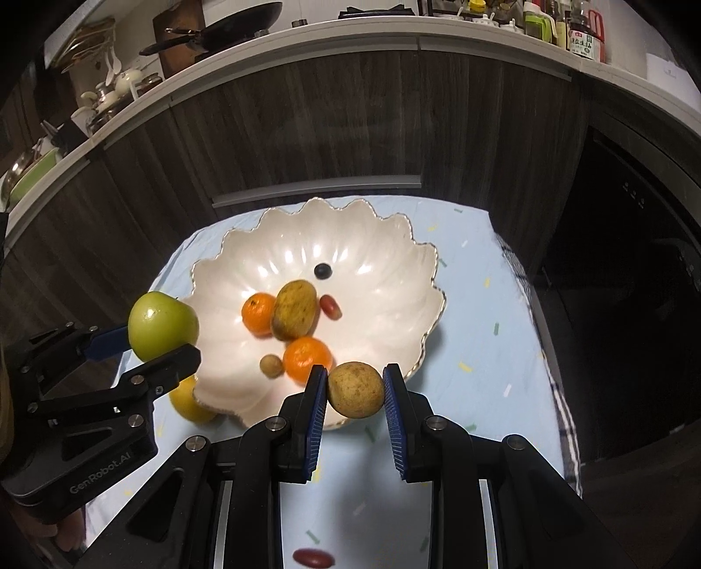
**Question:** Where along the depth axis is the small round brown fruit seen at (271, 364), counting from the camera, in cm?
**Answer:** 25.0

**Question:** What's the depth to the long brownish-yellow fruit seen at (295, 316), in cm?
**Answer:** 25.6

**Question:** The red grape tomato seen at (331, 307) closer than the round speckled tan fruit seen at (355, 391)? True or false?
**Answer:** False.

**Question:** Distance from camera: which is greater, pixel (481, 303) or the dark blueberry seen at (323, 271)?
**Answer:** dark blueberry seen at (323, 271)

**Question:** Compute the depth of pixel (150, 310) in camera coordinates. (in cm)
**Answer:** 11.8

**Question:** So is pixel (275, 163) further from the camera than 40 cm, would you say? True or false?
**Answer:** True.

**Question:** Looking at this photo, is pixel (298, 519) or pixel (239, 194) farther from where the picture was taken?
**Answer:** pixel (239, 194)

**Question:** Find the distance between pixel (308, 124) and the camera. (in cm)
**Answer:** 49.4

